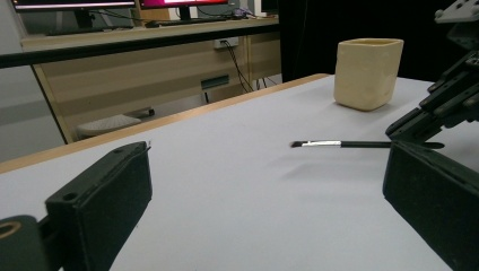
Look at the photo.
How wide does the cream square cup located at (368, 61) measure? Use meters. 0.101 m.
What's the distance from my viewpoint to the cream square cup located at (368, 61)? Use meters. 0.382 m.
